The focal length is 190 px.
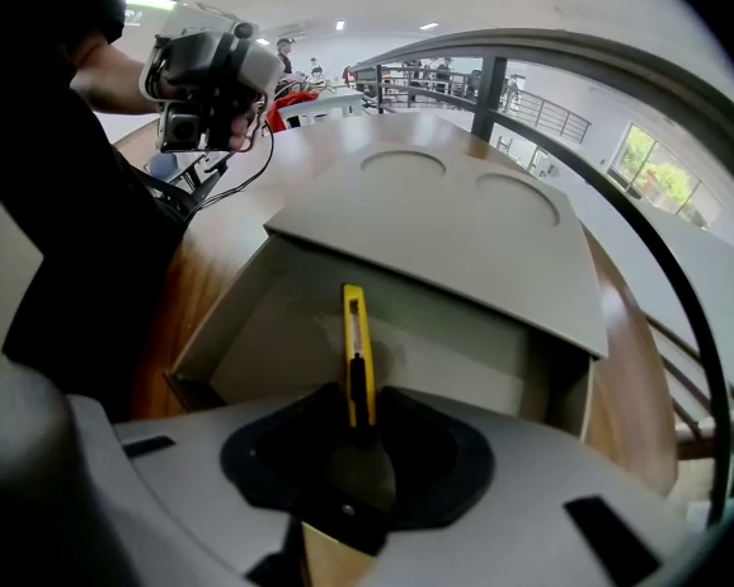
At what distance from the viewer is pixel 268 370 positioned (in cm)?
13.1

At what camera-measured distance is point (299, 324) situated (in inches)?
5.82

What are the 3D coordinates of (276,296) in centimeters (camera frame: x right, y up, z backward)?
(-8.2, -0.3, -16.3)

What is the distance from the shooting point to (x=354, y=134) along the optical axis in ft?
1.263

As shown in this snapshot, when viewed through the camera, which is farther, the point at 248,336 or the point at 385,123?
the point at 385,123

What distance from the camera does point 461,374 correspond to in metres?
0.116

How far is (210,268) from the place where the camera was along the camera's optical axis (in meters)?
0.205

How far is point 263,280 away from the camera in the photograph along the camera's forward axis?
16.2 cm

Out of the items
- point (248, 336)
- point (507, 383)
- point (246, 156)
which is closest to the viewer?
point (507, 383)

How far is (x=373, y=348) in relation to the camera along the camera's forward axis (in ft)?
0.435

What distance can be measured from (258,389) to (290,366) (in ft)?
0.112

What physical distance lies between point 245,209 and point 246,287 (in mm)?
189

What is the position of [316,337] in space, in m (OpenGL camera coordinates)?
(-0.038, -0.033, -0.141)

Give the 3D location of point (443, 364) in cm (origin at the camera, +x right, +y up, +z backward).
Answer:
(5.3, -4.8, -12.2)

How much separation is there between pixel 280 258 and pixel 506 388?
213 mm

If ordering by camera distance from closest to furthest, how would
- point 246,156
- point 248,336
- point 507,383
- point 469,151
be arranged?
point 507,383, point 248,336, point 469,151, point 246,156

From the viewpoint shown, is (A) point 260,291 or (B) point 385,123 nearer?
(A) point 260,291

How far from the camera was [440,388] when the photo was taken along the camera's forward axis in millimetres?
114

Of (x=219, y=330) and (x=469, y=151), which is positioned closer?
(x=219, y=330)

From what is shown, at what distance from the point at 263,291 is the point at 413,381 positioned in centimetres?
14.8

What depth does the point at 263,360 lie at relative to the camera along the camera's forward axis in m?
0.136

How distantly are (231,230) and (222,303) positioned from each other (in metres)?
0.162
